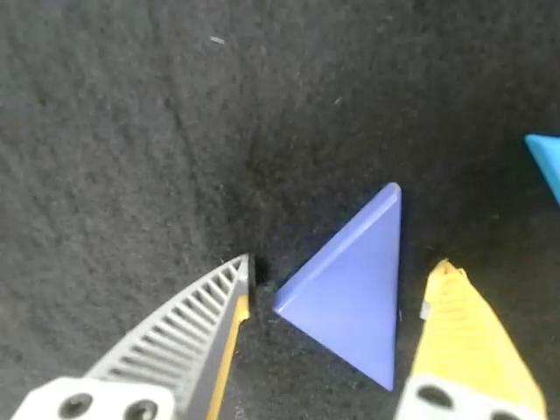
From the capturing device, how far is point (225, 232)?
0.101 metres

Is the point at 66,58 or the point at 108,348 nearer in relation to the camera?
the point at 66,58

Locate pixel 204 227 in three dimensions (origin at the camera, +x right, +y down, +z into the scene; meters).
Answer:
(-0.017, 0.006, 0.100)

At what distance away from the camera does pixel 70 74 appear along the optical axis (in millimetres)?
85

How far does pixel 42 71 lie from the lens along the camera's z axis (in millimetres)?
85

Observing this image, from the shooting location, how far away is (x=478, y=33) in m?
0.081

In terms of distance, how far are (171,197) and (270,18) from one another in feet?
0.151

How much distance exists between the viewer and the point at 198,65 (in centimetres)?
8.4

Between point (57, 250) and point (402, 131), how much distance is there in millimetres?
91

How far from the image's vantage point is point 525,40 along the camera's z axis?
3.18 inches

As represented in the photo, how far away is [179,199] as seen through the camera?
0.097 metres

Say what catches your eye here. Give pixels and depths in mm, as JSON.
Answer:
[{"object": "purple triangle", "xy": [354, 290], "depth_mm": 103}]

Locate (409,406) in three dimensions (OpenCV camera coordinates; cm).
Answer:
(2.5, 3.5, 7.0)

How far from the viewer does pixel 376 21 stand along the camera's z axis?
0.262 ft

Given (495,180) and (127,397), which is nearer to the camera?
(127,397)

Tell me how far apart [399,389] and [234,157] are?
0.287ft
